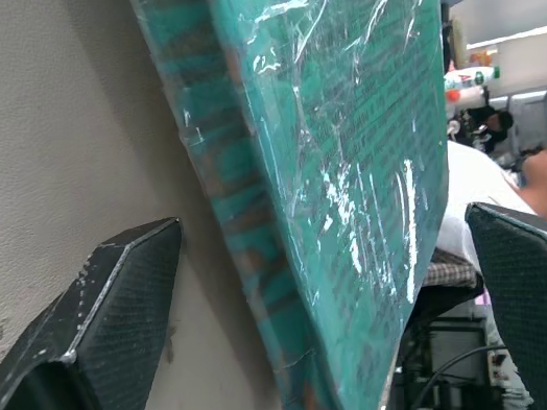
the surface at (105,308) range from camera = 6.5 cm
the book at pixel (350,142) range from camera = 11.5 cm
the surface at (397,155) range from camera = 16.0 cm
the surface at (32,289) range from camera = 7.7 cm
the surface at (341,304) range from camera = 10.9 cm
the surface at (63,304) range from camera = 6.6 cm
